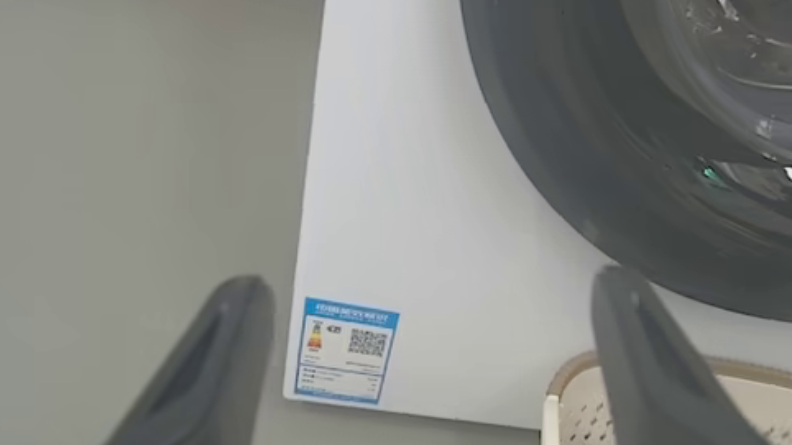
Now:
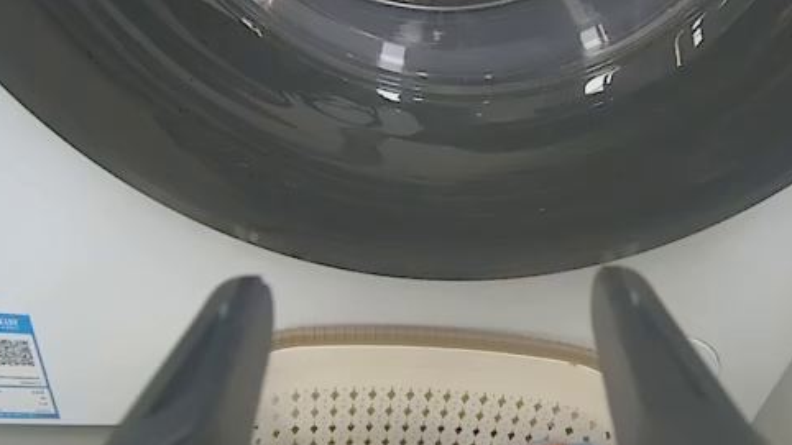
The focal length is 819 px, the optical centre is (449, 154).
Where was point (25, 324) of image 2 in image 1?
[392, 320]
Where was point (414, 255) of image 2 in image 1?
[767, 298]
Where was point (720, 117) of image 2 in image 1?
out of view
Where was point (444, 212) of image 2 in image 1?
out of view
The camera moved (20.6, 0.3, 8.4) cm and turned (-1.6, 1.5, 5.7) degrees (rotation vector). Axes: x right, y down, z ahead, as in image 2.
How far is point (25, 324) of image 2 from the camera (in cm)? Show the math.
Match in image 1: (392, 320)
Lens distortion: small
Corrected for the turn = (392, 320) rotated by (1.6, -1.5, -5.7) degrees = (386, 303)
Parallax in x = 386 - 25 = 361 px
Pixels from centre = 386 - 449 = -63 px
Depth = (focal length * move right - pixels from centre * move ahead) / parallax = (819 * 20.6 - (-63) * 8.4) / 361 = (16871.4 - (-529.2)) / 361 = 17400.6 / 361 = 48.2 cm
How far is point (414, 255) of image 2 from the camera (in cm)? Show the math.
Match in image 1: (767, 298)
Lens distortion: small
Corrected for the turn = (767, 298) rotated by (1.6, -1.5, -5.7) degrees = (753, 243)
Parallax in x = 753 - 414 = 339 px
Pixels from centre = 753 - 449 = 304 px
Depth = (focal length * move right - pixels from centre * move ahead) / parallax = (819 * 20.6 - 304 * 8.4) / 339 = (16871.4 - 2553.6) / 339 = 14317.8 / 339 = 42.2 cm
